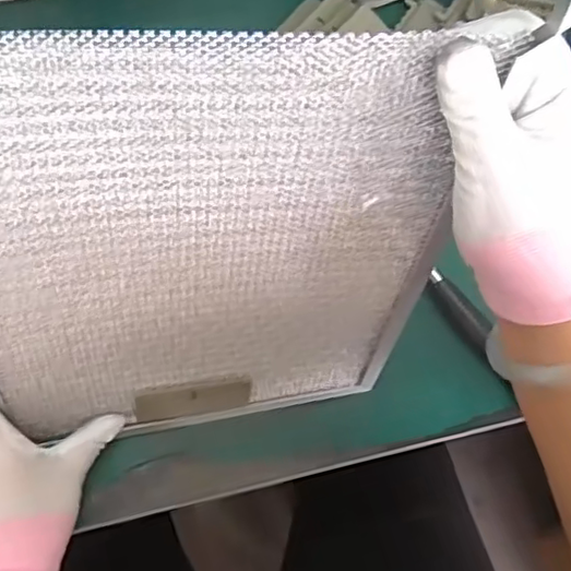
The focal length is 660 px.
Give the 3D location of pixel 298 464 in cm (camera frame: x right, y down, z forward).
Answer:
(0.9, 14.4, 54.4)

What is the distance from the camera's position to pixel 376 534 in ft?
2.154

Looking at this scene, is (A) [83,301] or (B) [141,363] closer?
(A) [83,301]

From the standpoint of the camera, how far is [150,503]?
1.593 ft

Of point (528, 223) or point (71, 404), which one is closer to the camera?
point (528, 223)

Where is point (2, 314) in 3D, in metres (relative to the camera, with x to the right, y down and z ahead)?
(-0.162, 0.017, 0.366)

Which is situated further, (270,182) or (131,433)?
(131,433)

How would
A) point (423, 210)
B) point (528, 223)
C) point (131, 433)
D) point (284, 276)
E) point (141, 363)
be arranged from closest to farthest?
point (528, 223) < point (423, 210) < point (284, 276) < point (141, 363) < point (131, 433)

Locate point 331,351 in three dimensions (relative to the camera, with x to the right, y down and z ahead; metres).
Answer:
(0.032, 0.046, 0.480)

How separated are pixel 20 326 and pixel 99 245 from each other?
0.271 feet

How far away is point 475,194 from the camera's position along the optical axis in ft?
0.941

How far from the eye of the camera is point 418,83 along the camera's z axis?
27.9 cm

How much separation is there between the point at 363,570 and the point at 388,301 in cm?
35.6

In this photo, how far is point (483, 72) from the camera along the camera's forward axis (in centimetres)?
26.4

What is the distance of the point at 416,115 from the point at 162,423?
313 mm

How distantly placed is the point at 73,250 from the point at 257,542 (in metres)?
1.009

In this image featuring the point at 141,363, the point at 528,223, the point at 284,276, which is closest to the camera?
the point at 528,223

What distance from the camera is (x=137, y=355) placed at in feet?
1.428

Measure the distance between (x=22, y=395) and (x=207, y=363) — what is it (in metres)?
0.128

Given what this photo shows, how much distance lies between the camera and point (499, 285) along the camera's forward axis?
1.061 ft

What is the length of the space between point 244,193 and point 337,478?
0.432 meters

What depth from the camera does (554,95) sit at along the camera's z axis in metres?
0.280

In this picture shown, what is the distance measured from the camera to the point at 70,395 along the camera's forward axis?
1.491 ft
